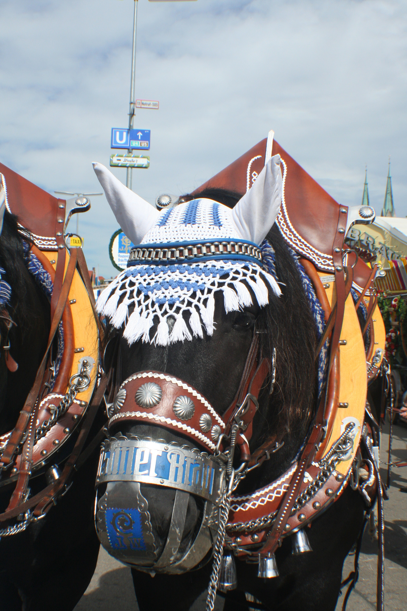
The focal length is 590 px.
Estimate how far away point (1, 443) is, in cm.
149.0
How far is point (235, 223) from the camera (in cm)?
127.4
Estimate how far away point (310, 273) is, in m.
1.53
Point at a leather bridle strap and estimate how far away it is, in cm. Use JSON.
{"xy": [323, 404], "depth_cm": 140.8}
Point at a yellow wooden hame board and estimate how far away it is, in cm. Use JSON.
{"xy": [349, 376], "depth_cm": 144.9}
